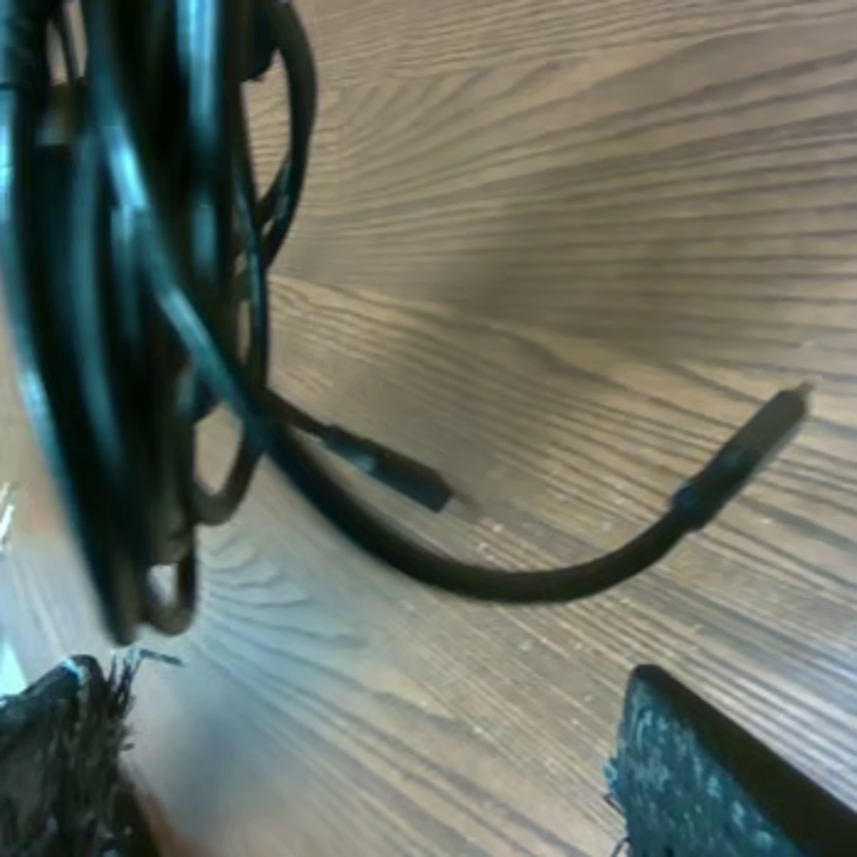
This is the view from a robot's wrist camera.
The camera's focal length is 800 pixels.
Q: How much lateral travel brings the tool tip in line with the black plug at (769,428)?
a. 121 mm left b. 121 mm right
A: b. 121 mm right
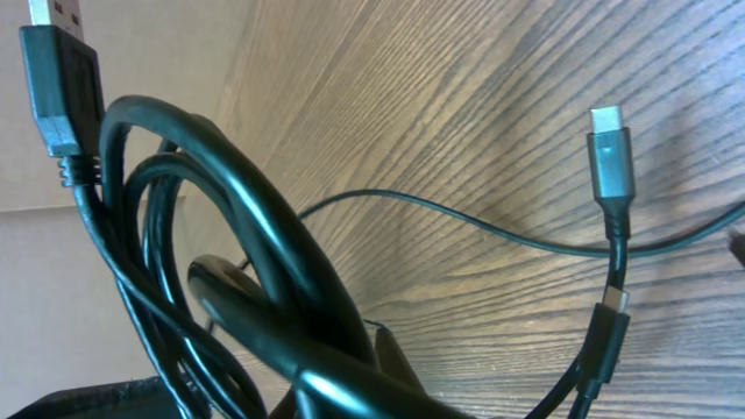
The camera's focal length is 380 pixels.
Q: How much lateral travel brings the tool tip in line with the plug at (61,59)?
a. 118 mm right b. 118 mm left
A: b. 118 mm left
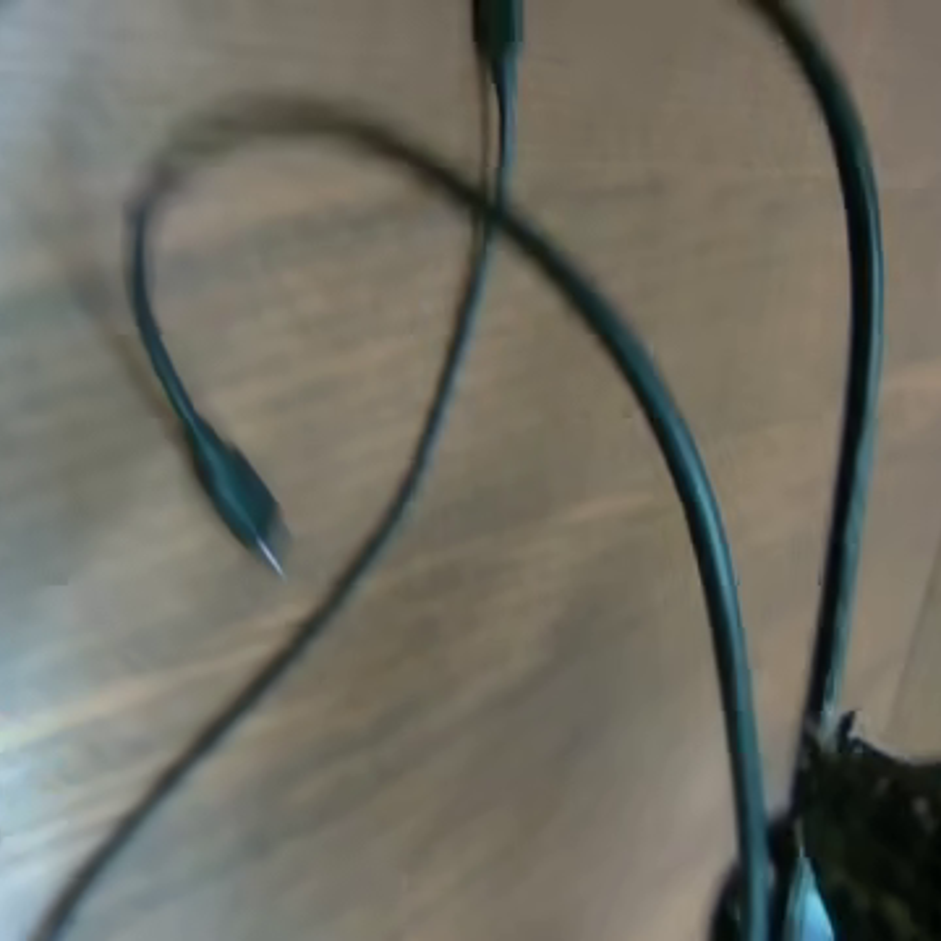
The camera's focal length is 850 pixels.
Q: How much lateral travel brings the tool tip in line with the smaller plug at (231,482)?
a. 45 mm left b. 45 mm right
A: a. 45 mm left
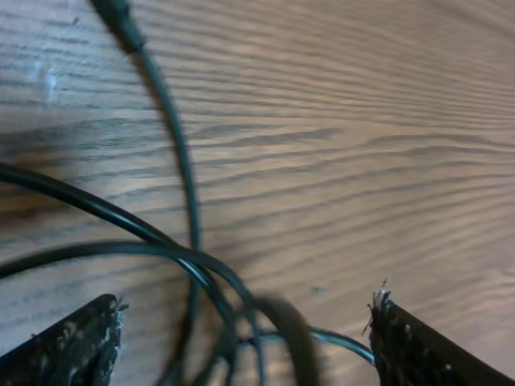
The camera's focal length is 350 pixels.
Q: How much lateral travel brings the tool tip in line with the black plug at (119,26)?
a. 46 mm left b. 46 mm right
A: a. 46 mm left
